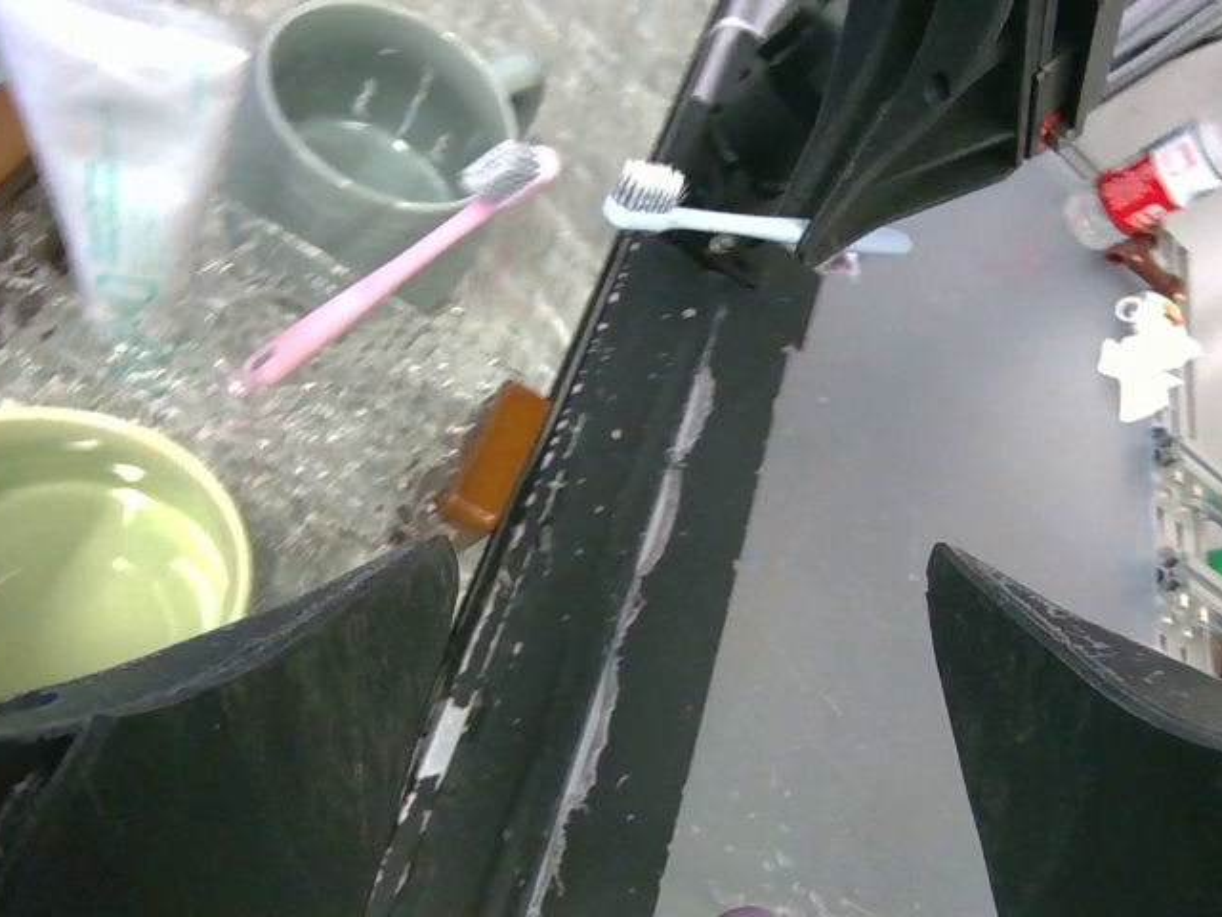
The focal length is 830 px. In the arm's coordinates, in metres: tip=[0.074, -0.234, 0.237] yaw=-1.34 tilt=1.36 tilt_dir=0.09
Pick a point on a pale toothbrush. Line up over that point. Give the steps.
Pale toothbrush: at (642, 209)
Going straight down, the gripper lands at: (388, 702)
Error right in the picture ≈ 0.006 m
Error up in the picture ≈ 0.114 m
Picture right, in the arm's axes = (cos(yaw), sin(yaw)) = (cos(-1.34), sin(-1.34)) = (0.229, -0.973)
Picture up, in the arm's axes = (-sin(yaw), cos(yaw)) = (0.973, 0.229)
Move = error right × picture right + error up × picture up = 0.006 × (0.229, -0.973) + 0.114 × (0.973, 0.229) = (0.112, 0.020) m
Goal = tip + move = (0.074, -0.234) + (0.112, 0.020) = (0.186, -0.214) m
Length of the move = √(0.112² + 0.020²) = 0.114 m
Lined up to begin with (within 0.02 m)? 0.114 ≥ 0.02, so no
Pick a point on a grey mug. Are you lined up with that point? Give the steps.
Grey mug: at (377, 104)
Going straight down, the gripper lands at: (388, 702)
Error right in the picture ≈ -0.057 m
Error up in the picture ≈ 0.246 m
Picture right, in the arm's axes = (cos(yaw), sin(yaw)) = (cos(-1.34), sin(-1.34)) = (0.229, -0.973)
Picture up, in the arm's axes = (-sin(yaw), cos(yaw)) = (0.973, 0.229)
Move = error right × picture right + error up × picture up = -0.057 × (0.229, -0.973) + 0.246 × (0.973, 0.229) = (0.226, 0.112) m
Goal = tip + move = (0.074, -0.234) + (0.226, 0.112) = (0.300, -0.122) m
Length of the move = √(0.226² + 0.112²) = 0.252 m
Lined up (within 0.02 m)? 0.252 ≥ 0.02, so no
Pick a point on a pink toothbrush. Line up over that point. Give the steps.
Pink toothbrush: at (512, 170)
Going straight down, the gripper lands at: (388, 702)
Error right in the picture ≈ -0.032 m (as if seen from straight overhead; perspective puts the point's pixel right of the landing spot)
Error up in the picture ≈ 0.106 m
Picture right, in the arm's axes = (cos(yaw), sin(yaw)) = (cos(-1.34), sin(-1.34)) = (0.229, -0.973)
Picture up, in the arm's axes = (-sin(yaw), cos(yaw)) = (0.973, 0.229)
Move = error right × picture right + error up × picture up = -0.032 × (0.229, -0.973) + 0.106 × (0.973, 0.229) = (0.096, 0.055) m
Goal = tip + move = (0.074, -0.234) + (0.096, 0.055) = (0.170, -0.179) m
Length of the move = √(0.096² + 0.055²) = 0.111 m
Lined up to begin with (within 0.02 m)? 0.111 ≥ 0.02, so no
